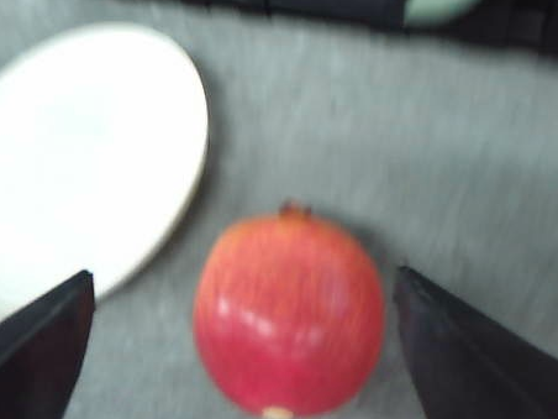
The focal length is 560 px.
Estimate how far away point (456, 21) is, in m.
0.29
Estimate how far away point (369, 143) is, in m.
0.29
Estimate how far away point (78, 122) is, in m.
0.38
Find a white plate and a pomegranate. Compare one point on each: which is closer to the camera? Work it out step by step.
White plate: pixel (66, 172), depth: about 36.4 cm
Pomegranate: pixel (288, 303), depth: about 19.7 cm
Comparison: 19.7 < 36.4
Answer: pomegranate
